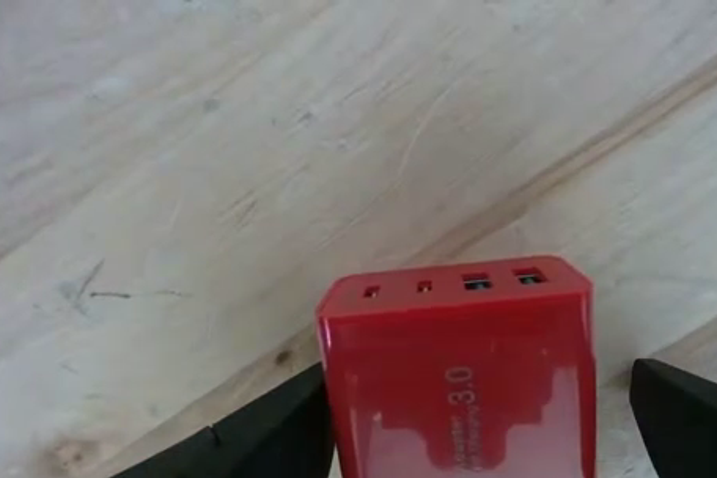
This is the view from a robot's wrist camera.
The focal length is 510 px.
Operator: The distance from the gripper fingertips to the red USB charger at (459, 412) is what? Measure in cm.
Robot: Around 2.3 cm to the red USB charger at (459, 412).
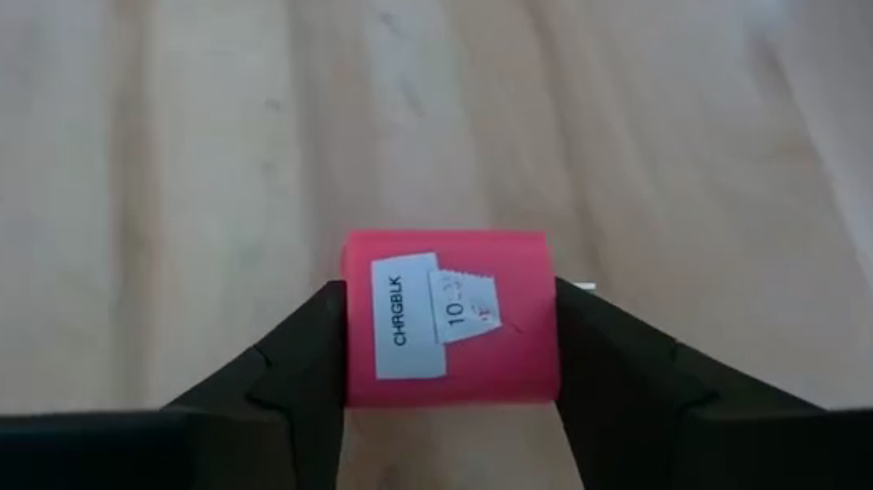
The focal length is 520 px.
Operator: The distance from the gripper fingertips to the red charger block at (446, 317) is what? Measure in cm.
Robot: Around 1.9 cm to the red charger block at (446, 317).
